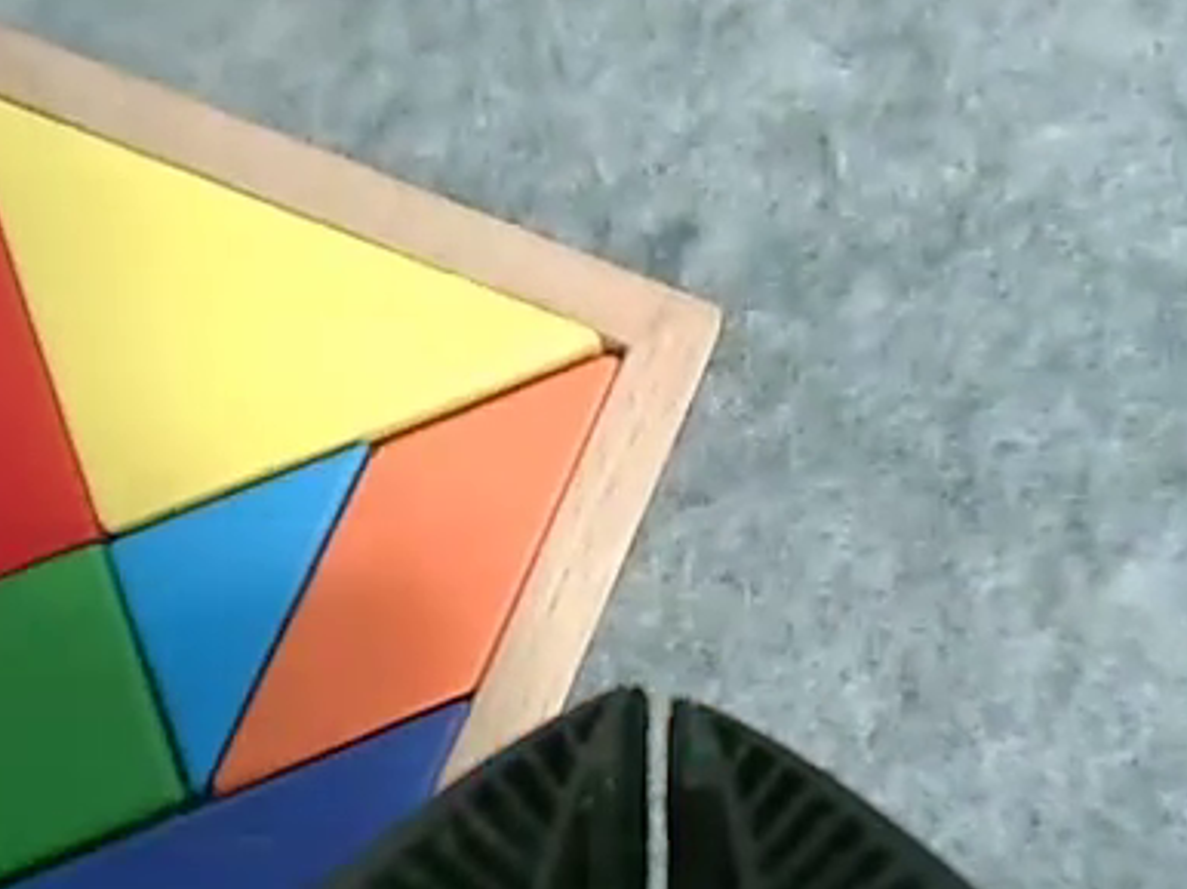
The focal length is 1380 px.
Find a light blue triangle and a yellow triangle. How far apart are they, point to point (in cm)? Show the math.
Light blue triangle: pixel (213, 576), depth ≈ 17.7 cm
Yellow triangle: pixel (229, 339), depth ≈ 18.6 cm
Difference across the image ≈ 3.1 cm
Depth difference = 18.6 - 17.7 = 0.9 cm
Distance = sqrt(difference across the image^2 + depth difference^2) = sqrt(3.1^2 + 0.9^2) = 3.2 cm
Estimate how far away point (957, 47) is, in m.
0.214
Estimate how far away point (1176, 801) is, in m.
0.184
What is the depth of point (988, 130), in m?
0.210
